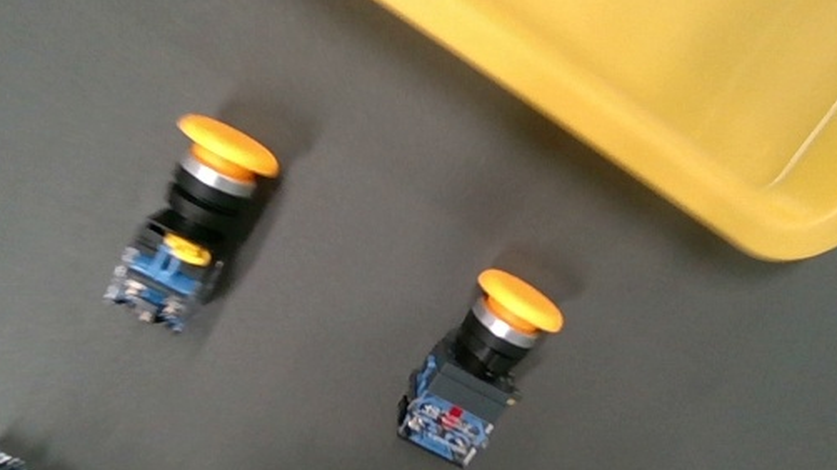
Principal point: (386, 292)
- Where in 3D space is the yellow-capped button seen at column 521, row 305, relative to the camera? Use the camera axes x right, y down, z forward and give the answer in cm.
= (5.2, 0.5, 25.1)
